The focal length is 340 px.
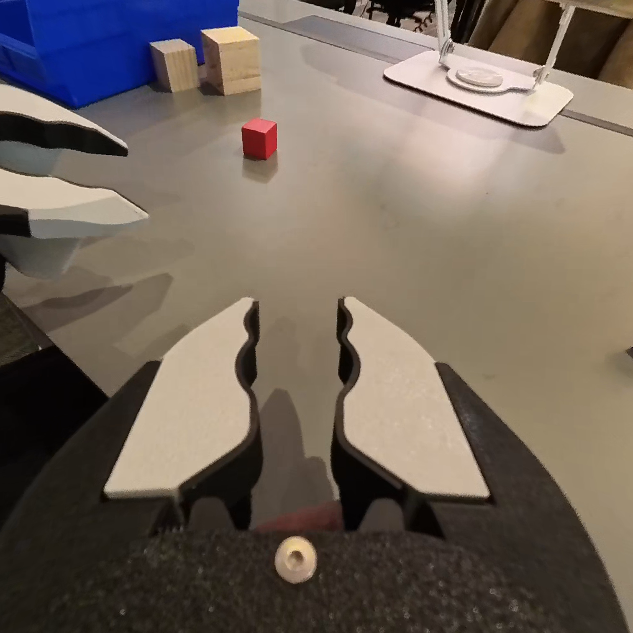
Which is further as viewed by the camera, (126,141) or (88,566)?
(126,141)

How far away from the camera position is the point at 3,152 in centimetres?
17.4

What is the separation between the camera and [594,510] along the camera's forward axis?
6.35 inches

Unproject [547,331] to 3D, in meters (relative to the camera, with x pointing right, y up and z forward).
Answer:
(0.149, -0.010, 0.227)

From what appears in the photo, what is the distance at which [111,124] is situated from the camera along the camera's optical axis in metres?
0.35

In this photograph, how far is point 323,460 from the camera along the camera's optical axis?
0.16 m

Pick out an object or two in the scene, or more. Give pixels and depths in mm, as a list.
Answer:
- large plain wooden cube (233,60): 390 mm
- small red cube (259,139): 314 mm
- blue plastic bin (72,12): 311 mm
- smaller plain wooden cube (176,64): 388 mm

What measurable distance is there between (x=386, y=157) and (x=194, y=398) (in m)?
0.34

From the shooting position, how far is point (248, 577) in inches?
1.80

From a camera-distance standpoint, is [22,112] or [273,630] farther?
[22,112]

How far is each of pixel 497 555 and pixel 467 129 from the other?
17.99 inches

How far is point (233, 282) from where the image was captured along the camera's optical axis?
22.8 centimetres

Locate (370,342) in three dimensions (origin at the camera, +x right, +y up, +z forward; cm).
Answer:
(1.6, -0.8, 10.1)

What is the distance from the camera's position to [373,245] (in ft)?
0.87

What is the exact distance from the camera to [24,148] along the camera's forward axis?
0.586 feet

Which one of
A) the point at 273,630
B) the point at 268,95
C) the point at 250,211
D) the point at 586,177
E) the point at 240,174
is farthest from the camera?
the point at 268,95

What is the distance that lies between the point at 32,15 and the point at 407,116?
1.236ft

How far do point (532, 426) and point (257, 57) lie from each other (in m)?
0.46
